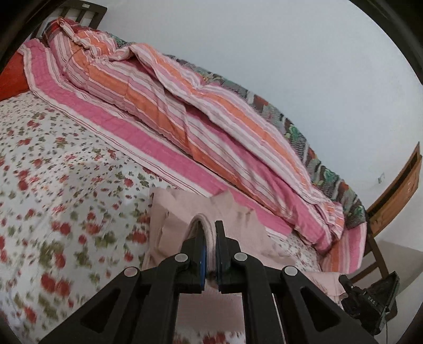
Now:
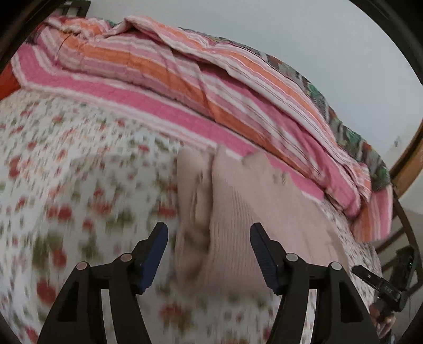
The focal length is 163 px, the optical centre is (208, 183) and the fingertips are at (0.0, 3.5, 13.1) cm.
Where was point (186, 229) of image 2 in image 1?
[152, 253]
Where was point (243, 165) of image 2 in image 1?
[211, 202]
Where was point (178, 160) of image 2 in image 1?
[154, 195]
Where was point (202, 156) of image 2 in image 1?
[174, 194]
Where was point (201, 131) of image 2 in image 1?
[178, 168]
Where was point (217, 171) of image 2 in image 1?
[182, 208]
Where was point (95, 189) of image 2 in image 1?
[89, 213]
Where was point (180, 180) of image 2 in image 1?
[153, 212]
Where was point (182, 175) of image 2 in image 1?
[155, 210]
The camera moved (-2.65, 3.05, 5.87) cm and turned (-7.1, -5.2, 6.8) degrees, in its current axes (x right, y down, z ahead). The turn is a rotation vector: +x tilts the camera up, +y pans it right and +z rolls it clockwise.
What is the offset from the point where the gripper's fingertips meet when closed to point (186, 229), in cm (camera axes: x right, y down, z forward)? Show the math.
Same point in image 1: (152, 253)
Lens distortion: too large to triangulate
Estimated depth ≈ 16.2 cm
Right of the camera = (x - centre x) · depth / focal length = (186 - 208) · 16.2 / 163 = -2.2 cm
Down from the camera = (y - centre y) · depth / focal length = (229 - 183) · 16.2 / 163 = 4.6 cm
From the fingertips = (right, down, depth) - fingertips = (-2.2, 4.6, 16.2) - (0.0, 3.5, 13.1) = (-2.2, 1.1, 3.1) cm
Is that point where the fingertips would close? no
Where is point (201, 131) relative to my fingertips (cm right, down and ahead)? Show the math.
Same point in image 1: (178, 168)
Lens distortion: too large to triangulate
Estimated depth ≈ 32.2 cm
Right of the camera ≈ -1.6 cm
Down from the camera ≈ -10.8 cm
From the fingertips = (right, down, depth) - fingertips = (-1.6, -10.8, 32.2) - (0.0, 3.5, 13.1) = (-1.6, -14.3, 19.1) cm
Is that point where the fingertips would close? no
